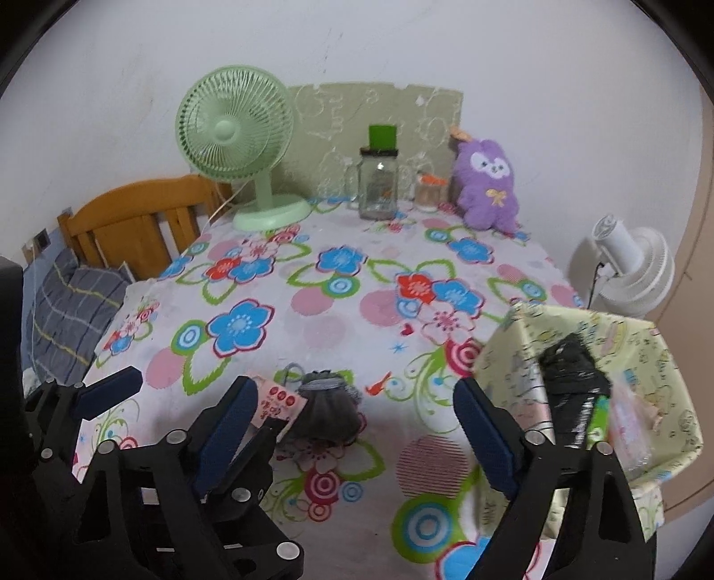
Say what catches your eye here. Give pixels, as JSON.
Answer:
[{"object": "bin", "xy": [633, 383]}]

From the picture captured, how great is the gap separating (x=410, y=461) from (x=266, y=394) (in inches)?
4.95

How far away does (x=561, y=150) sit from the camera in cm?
46.1

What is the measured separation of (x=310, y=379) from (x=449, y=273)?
258 mm

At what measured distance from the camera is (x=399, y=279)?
14.34 inches

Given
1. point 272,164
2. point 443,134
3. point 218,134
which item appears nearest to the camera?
point 218,134

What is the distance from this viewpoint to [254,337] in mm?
289

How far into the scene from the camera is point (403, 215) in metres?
0.537

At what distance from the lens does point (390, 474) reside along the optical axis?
0.588 feet

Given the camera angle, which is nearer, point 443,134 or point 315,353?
point 315,353

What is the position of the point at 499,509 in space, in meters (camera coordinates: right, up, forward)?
(0.089, -0.125, 0.117)

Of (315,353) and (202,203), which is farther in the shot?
(202,203)

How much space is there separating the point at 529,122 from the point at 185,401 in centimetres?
81.0

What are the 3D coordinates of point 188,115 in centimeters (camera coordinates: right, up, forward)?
(-27.3, 31.5, 30.9)

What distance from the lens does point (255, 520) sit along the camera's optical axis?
0.225 ft

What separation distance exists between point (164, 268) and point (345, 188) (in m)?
0.652

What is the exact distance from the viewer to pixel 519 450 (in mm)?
61

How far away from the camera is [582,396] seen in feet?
0.410
